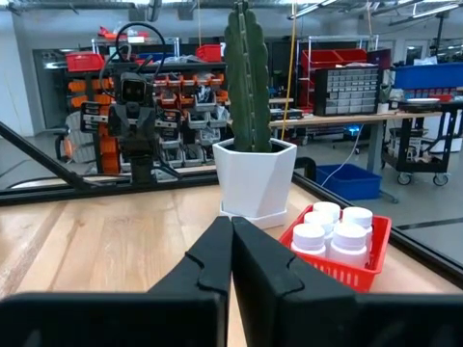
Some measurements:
| gripper opening for the bottle at [309, 234] | 0.03 m. |
